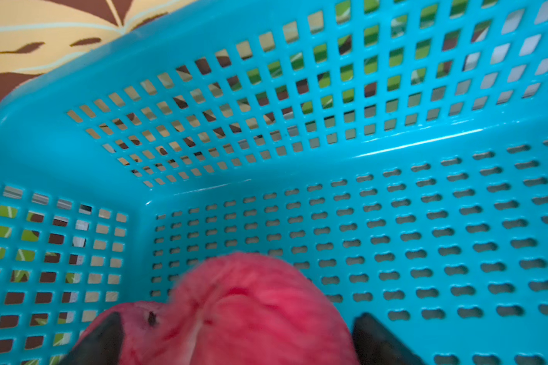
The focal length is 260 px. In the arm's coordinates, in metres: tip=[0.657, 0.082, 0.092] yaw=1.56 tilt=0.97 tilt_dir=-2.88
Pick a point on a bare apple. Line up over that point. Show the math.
Bare apple: pixel (243, 353)
Spot straight below the gripper: (239, 328)
Offset right in the picture ~ 0.009 m
Offset up in the picture ~ -0.005 m
Picture right, in the arm's axes = (cos(yaw), sin(yaw)) = (cos(1.56), sin(1.56)) = (0.011, 1.000)
Picture up, in the arm's axes = (-sin(yaw), cos(yaw)) = (-1.000, 0.011)
Move = offset right * picture right + offset up * picture up = 0.009 * (0.011, 1.000) + (-0.005) * (-1.000, 0.011) = (0.005, 0.009) m
New position = tip + move = (0.657, 0.082) + (0.005, 0.009) = (0.662, 0.091) m
Length of the move = sqrt(0.005**2 + 0.009**2) = 0.010 m
Lined up already (within 0.02 m)? 0.010 < 0.02, so yes
